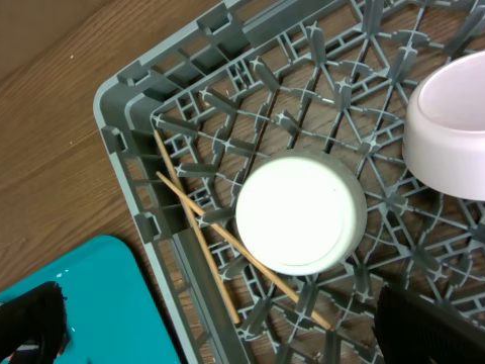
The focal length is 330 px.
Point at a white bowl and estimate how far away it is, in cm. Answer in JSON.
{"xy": [475, 127], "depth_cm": 20.8}
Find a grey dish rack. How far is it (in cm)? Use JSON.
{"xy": [286, 74], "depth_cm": 35.9}
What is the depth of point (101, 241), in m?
0.444
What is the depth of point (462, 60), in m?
0.230
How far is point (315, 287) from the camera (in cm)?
33.7
